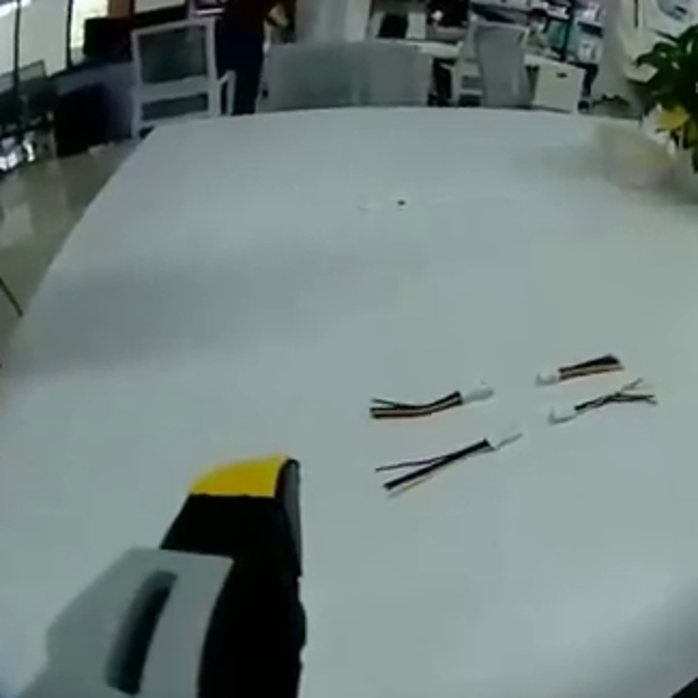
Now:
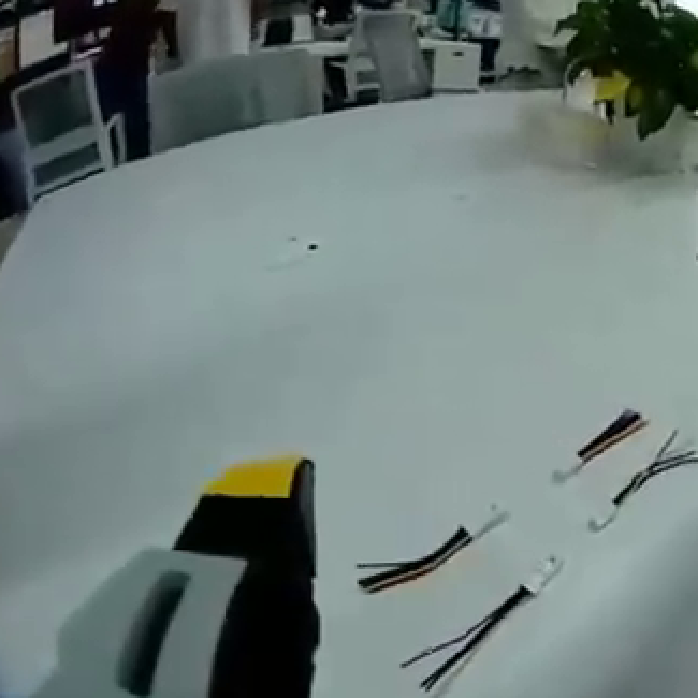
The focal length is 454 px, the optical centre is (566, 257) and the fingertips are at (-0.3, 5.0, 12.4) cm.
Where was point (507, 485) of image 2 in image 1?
[499, 374]
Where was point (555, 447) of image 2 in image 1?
[544, 361]
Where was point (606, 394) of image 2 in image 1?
[598, 341]
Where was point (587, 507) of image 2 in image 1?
[553, 406]
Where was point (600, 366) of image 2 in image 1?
[600, 323]
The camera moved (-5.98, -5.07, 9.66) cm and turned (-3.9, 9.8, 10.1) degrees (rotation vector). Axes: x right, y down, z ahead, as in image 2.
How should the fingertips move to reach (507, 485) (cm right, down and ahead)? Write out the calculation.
In image 1: (499, 374)
Lens distortion: too large to triangulate
Depth ≈ 24.1 cm
Right of the camera ≈ -3.5 cm
Down from the camera ≈ 13.3 cm
From the fingertips = (right, down, depth) - fingertips = (-3.5, 13.3, 24.1) - (-0.3, 5.0, 12.4) = (-3.2, 8.3, 11.7) cm
Is that point where the fingertips would close? no
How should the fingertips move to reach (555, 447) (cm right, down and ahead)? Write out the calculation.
In image 1: (544, 361)
Lens distortion: too large to triangulate
Depth ≈ 27.1 cm
Right of the camera ≈ -0.7 cm
Down from the camera ≈ 12.1 cm
From the fingertips = (right, down, depth) - fingertips = (-0.7, 12.1, 27.1) - (-0.3, 5.0, 12.4) = (-0.4, 7.1, 14.7) cm
Is that point where the fingertips would close? no
